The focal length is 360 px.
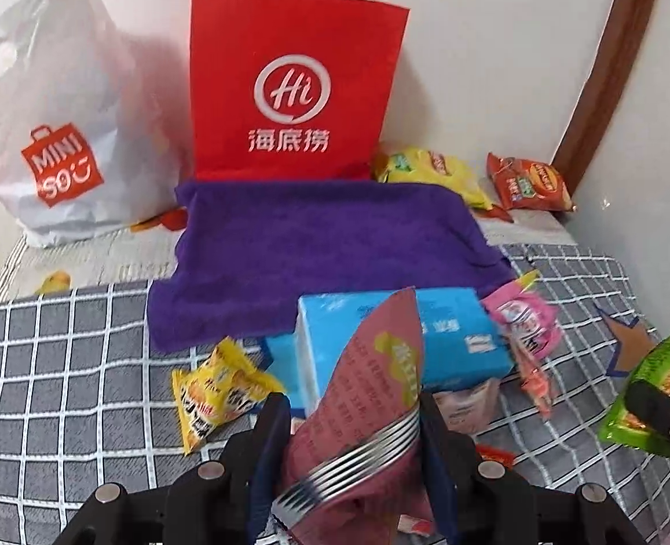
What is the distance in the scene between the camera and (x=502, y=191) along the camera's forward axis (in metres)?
0.57

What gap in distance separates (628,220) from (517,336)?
0.49 m

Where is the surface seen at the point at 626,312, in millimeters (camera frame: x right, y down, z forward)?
(443, 47, 406)

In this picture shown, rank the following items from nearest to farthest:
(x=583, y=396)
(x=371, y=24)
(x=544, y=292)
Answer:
(x=583, y=396) < (x=371, y=24) < (x=544, y=292)

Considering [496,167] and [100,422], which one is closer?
[100,422]

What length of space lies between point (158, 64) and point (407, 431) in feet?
1.63

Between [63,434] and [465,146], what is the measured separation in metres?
0.69

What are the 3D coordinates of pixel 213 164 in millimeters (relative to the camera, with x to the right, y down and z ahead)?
(-148, -134, 405)

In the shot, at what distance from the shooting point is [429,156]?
20.98 inches

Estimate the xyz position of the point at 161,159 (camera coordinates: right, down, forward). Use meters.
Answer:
(-0.207, -0.139, 0.376)

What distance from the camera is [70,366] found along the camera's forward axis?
0.24 metres

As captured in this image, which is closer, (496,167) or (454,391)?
(454,391)

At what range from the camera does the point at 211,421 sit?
0.21 meters

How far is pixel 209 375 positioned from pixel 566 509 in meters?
0.21

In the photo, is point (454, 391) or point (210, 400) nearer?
point (210, 400)

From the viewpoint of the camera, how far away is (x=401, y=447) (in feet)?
0.28

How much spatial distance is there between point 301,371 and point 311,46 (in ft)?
1.07

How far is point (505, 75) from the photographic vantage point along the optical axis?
1.619 feet

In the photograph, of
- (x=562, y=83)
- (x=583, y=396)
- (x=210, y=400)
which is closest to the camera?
(x=210, y=400)

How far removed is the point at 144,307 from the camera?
0.974 feet

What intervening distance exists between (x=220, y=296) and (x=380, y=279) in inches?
6.43

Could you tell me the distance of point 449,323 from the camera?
26.2 cm

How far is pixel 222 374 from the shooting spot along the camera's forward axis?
21.2 cm
